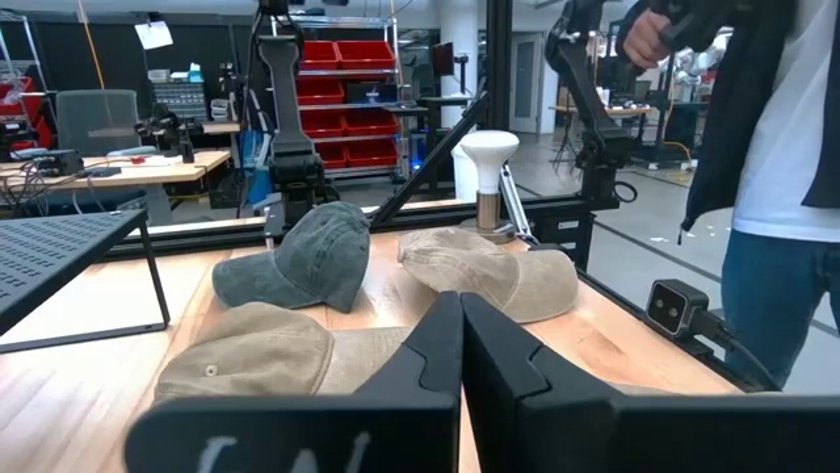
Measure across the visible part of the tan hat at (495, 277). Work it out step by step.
Real size: about 21.5 cm
Edge pixels: (398, 256), (576, 295)
Size in pixels = sqrt((576 - 398)^2 + (295 - 256)^2) = 182 px
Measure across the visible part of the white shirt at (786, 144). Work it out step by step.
Real size: about 31.9 cm
Edge pixels: (786, 46), (786, 238)
Size in pixels = 238 - 46 = 192 px
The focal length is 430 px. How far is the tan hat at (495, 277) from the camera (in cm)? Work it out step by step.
Depth = focal length * real size / size in pixels = 430 * 21.5 / 182 = 50.8 cm
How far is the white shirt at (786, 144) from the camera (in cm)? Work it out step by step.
Depth = focal length * real size / size in pixels = 430 * 31.9 / 192 = 71.4 cm
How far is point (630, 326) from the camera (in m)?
0.459
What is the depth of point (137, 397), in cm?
36.8
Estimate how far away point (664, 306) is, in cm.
43.7
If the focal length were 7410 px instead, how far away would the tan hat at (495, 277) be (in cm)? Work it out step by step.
Depth = focal length * real size / size in pixels = 7410 * 21.5 / 182 = 875.4 cm
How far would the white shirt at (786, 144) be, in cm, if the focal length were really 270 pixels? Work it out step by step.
Depth = focal length * real size / size in pixels = 270 * 31.9 / 192 = 44.9 cm
